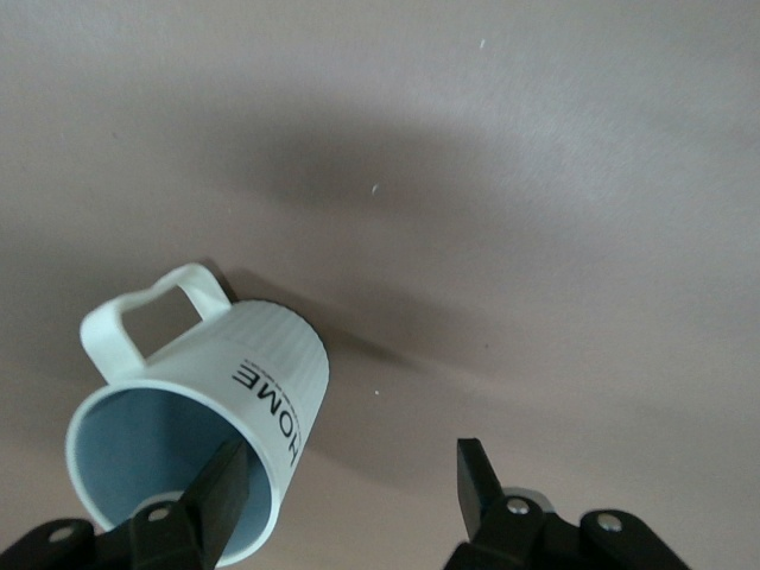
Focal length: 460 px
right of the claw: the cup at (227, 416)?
No.
